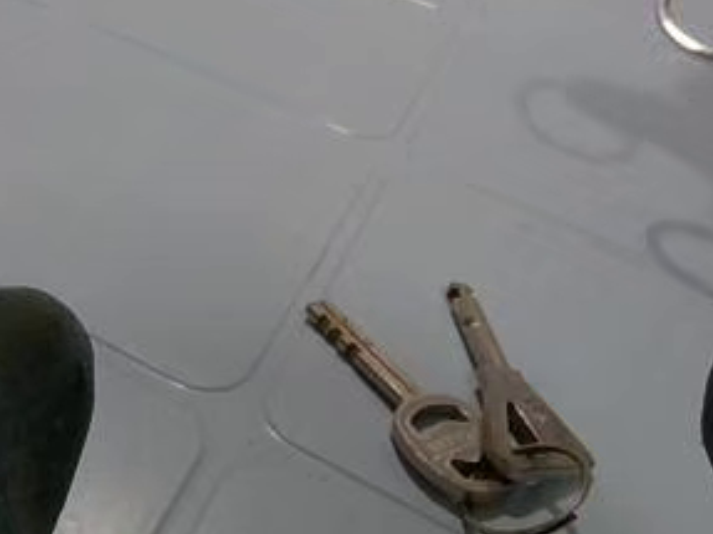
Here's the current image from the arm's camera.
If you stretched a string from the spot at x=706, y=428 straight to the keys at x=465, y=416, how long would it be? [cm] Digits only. 8.0
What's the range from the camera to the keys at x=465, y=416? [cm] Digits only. 18.6
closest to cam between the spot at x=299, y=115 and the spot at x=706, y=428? spot at x=706, y=428
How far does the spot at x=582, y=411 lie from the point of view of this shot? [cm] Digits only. 19.4
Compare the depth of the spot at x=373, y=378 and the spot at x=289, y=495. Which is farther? spot at x=373, y=378
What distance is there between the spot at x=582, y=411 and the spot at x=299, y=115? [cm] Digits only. 12.3
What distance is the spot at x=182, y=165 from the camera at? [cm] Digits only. 24.6
